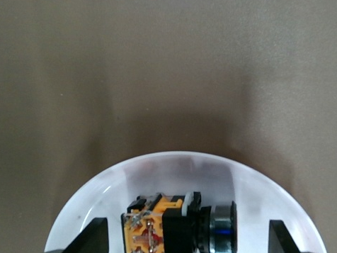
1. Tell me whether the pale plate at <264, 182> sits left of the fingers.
nope
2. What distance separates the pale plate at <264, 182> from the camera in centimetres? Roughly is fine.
It's about 16 cm away.
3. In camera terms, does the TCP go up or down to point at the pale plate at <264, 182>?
Up from the camera's view.
